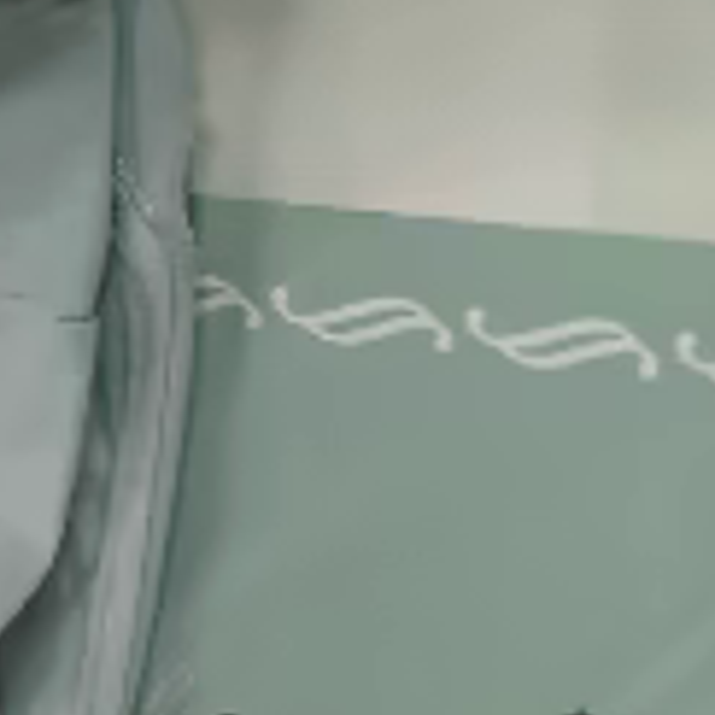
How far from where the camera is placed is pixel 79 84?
9.63 inches

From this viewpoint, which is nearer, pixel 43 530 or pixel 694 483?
pixel 694 483

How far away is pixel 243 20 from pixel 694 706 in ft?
0.47

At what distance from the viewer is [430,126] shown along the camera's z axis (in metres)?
0.23

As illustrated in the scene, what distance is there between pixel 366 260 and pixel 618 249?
0.04 metres

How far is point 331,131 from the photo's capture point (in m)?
0.23

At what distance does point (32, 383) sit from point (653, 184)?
0.12 m

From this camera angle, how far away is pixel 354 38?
22.6cm

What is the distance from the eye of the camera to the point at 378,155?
23.0 centimetres

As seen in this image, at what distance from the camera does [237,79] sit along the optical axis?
9.24 inches

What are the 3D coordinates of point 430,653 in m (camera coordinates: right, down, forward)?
(0.014, 0.056, 0.249)

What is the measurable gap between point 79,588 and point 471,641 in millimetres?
83

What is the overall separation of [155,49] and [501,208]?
66 mm

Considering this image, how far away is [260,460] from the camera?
9.90 inches

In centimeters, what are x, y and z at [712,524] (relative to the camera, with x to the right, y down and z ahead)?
(6.0, 2.8, 22.5)

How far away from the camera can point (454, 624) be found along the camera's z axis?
0.25 metres

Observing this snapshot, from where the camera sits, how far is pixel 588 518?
23.2cm

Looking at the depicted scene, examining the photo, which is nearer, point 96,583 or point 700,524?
point 700,524

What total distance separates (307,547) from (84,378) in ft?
0.18

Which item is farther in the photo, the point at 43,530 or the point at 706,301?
the point at 43,530

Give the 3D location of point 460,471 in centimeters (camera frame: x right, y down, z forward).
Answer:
(1.8, 2.0, 23.8)
